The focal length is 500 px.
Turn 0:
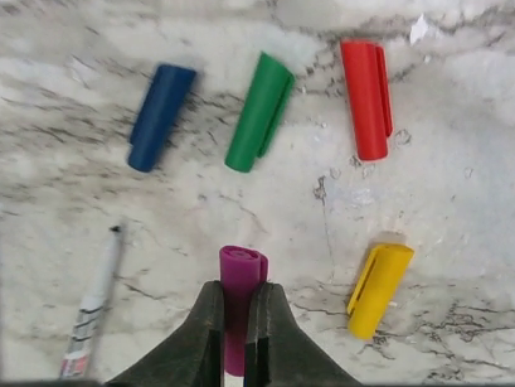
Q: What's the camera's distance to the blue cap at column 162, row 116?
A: 179 mm
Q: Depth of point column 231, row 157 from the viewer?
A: 182 mm
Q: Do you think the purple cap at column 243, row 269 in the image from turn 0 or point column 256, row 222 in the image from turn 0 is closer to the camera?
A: The purple cap at column 243, row 269 in the image from turn 0
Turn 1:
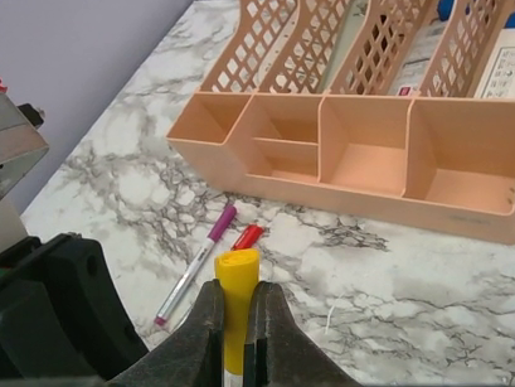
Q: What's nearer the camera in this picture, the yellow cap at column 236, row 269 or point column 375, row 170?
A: The yellow cap at column 236, row 269
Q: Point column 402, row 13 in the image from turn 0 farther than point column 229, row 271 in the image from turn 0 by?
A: 36 mm
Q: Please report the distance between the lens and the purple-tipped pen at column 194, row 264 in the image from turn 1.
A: 498 mm
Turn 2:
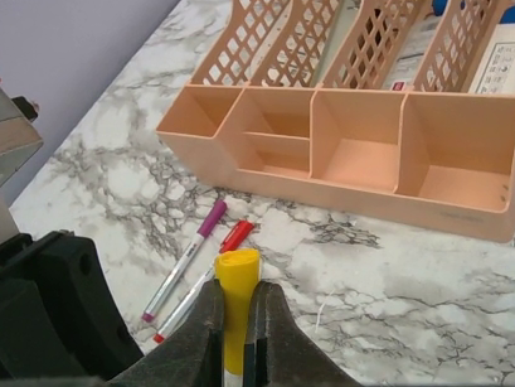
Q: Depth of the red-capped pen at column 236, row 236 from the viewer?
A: 476 mm
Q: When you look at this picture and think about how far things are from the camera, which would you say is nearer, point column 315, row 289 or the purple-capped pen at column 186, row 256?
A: Point column 315, row 289
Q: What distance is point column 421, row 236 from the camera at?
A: 397 mm
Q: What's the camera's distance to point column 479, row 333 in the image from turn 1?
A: 340 mm
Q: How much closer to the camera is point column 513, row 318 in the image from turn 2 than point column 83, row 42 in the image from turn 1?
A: 459 mm
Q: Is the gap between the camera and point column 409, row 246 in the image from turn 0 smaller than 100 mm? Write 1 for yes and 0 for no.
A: 0
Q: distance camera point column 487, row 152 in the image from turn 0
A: 183 mm
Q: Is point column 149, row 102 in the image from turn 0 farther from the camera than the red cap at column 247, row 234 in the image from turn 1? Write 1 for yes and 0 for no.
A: 0
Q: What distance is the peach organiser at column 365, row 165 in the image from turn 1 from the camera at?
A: 447 mm
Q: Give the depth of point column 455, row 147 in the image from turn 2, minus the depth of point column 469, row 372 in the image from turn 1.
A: 66 mm
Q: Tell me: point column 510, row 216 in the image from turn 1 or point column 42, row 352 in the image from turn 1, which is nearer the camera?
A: Point column 42, row 352 in the image from turn 1
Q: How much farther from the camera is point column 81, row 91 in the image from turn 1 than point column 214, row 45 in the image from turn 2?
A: 261 mm
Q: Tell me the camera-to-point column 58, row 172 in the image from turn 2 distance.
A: 719 mm
